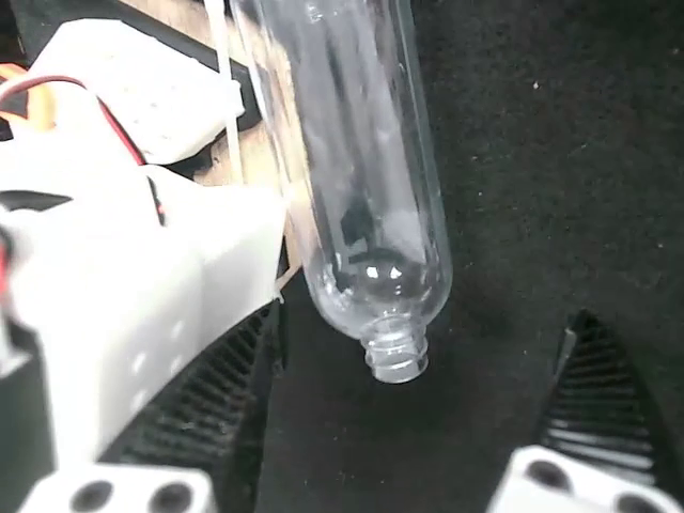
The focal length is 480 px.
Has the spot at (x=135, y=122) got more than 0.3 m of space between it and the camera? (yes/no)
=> No.
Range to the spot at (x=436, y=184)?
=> Approximately 0.144 m.
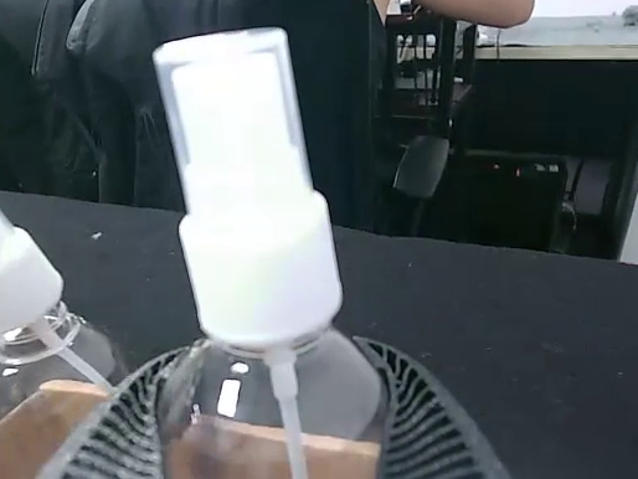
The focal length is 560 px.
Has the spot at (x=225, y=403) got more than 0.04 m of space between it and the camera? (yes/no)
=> Yes.
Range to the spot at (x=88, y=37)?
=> Approximately 0.539 m.
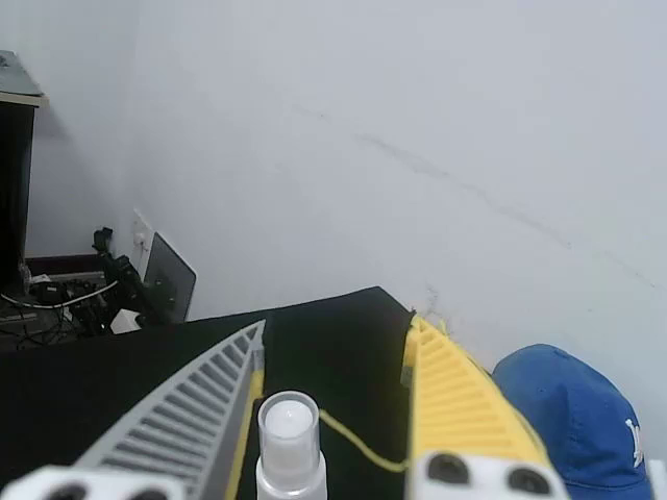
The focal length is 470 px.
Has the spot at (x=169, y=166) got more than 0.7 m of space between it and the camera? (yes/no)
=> Yes.
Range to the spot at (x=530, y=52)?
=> Approximately 0.614 m.
